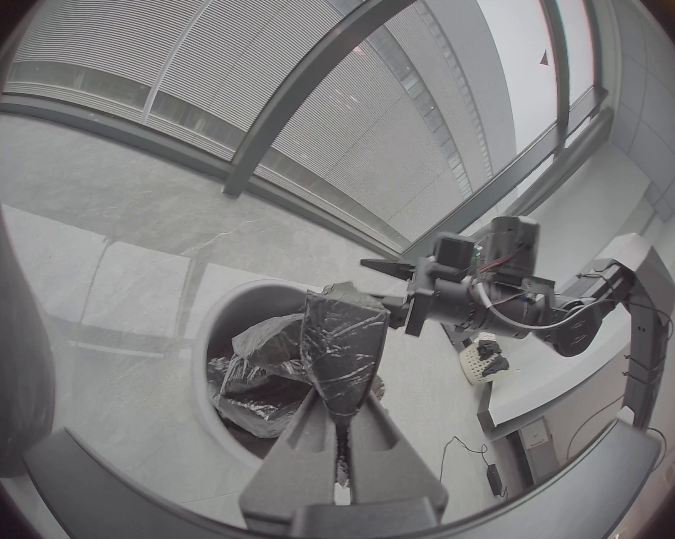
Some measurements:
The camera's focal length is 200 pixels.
what is distance of point x=435, y=133 to the camera
A rough figure will do. Reply in plain English. Answer: Somewhere near 812 mm.
Estimate depth: point x=276, y=212. A rough figure will do. Reply in plain English. Answer: Its depth is about 777 mm.
Need the camera-distance difference: point x=391, y=248 minus point x=229, y=184. A rough figure will do. Reply in plain English. Answer: I'd say 938 mm.
Compare the depth of point x=357, y=274 and point x=391, y=113. Which is farther? Reply in plain English. Answer: It's point x=357, y=274.
what is distance of point x=445, y=205 to the camera
A rough figure will do. Reply in plain English. Answer: Maybe 1346 mm.
Point x=229, y=184 to point x=435, y=133, how far? A rough figure will do. Reply in plain English. Answer: They're about 966 mm apart.
How far is point x=391, y=248 located from point x=276, y=212? A rough figure will do. Reply in plain English. Answer: 1025 mm or so.
